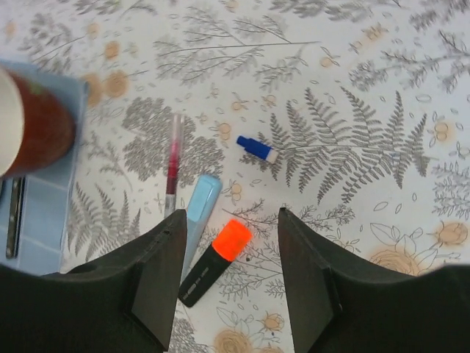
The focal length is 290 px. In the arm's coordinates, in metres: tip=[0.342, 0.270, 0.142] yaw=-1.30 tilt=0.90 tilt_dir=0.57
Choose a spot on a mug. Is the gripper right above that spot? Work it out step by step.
Mug: at (37, 126)
Going straight down, the gripper lands at: (281, 197)
Error right in the picture ~ -0.222 m
Error up in the picture ~ 0.066 m
Picture right, in the arm's axes = (cos(yaw), sin(yaw)) = (cos(-1.30), sin(-1.30)) = (0.267, -0.964)
Picture up, in the arm's axes = (-sin(yaw), cos(yaw)) = (0.964, 0.267)
Move = error right * picture right + error up * picture up = -0.222 * (0.267, -0.964) + 0.066 * (0.964, 0.267) = (0.004, 0.232) m
Goal = tip + move = (0.342, 0.270) + (0.004, 0.232) = (0.346, 0.502) m
Length of the move = sqrt(0.004**2 + 0.232**2) = 0.232 m
Lined up (within 0.02 m)? 0.232 >= 0.02, so no
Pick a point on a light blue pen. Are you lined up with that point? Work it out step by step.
Light blue pen: at (208, 189)
Going straight down, the gripper lands at: (281, 197)
Error right in the picture ~ -0.066 m
Error up in the picture ~ 0.007 m
Picture right, in the arm's axes = (cos(yaw), sin(yaw)) = (cos(-1.30), sin(-1.30)) = (0.267, -0.964)
Picture up, in the arm's axes = (-sin(yaw), cos(yaw)) = (0.964, 0.267)
Move = error right * picture right + error up * picture up = -0.066 * (0.267, -0.964) + 0.007 * (0.964, 0.267) = (-0.011, 0.065) m
Goal = tip + move = (0.342, 0.270) + (-0.011, 0.065) = (0.331, 0.335) m
Length of the move = sqrt((-0.011)**2 + 0.065**2) = 0.066 m
Lined up (within 0.02 m)? 0.066 >= 0.02, so no
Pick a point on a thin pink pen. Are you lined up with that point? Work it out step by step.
Thin pink pen: at (178, 119)
Going straight down, the gripper lands at: (281, 197)
Error right in the picture ~ -0.104 m
Error up in the picture ~ 0.077 m
Picture right, in the arm's axes = (cos(yaw), sin(yaw)) = (cos(-1.30), sin(-1.30)) = (0.267, -0.964)
Picture up, in the arm's axes = (-sin(yaw), cos(yaw)) = (0.964, 0.267)
Move = error right * picture right + error up * picture up = -0.104 * (0.267, -0.964) + 0.077 * (0.964, 0.267) = (0.046, 0.121) m
Goal = tip + move = (0.342, 0.270) + (0.046, 0.121) = (0.388, 0.391) m
Length of the move = sqrt(0.046**2 + 0.121**2) = 0.129 m
Lined up (within 0.02 m)? 0.129 >= 0.02, so no
